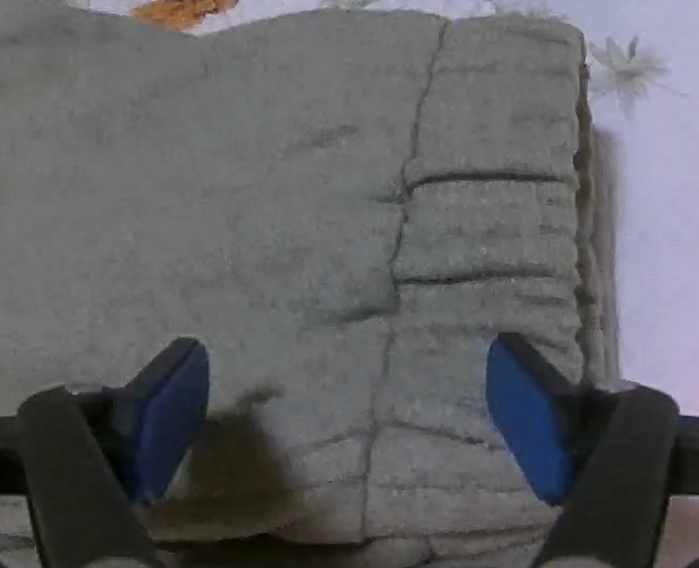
Depth check: which is nearer the camera, pixel column 173, row 372 or the gathered waistband at column 500, row 182?
pixel column 173, row 372

How far away does pixel column 571, row 423 sit from the point where this was shot?
3.9 inches

Ranking pixel column 22, row 127 and pixel column 257, row 403 by distance from the camera, which comes out farther?
pixel column 22, row 127

